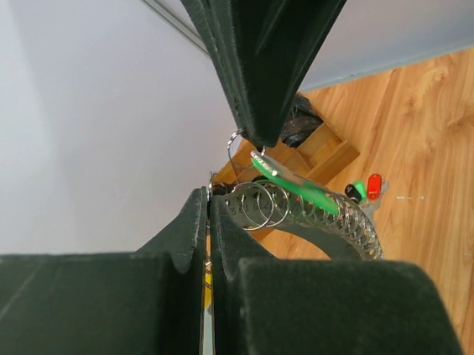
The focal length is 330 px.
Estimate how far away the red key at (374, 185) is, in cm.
58.4
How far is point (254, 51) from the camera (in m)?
0.131
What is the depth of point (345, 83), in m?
0.772
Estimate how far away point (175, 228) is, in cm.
9.6
